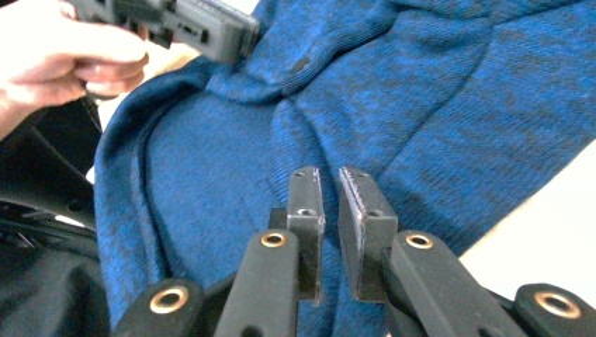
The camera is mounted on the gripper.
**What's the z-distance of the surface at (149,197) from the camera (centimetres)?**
Depth: 18.7 centimetres.

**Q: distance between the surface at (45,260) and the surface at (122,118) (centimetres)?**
Straight line: 22.1 centimetres.

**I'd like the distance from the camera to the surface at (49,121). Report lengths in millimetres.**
Depth: 1104 millimetres.

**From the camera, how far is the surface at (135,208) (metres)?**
Roughly 0.184 metres from the viewpoint.

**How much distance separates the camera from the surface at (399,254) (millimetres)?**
About 63 millimetres.

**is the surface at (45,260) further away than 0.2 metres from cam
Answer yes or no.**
yes

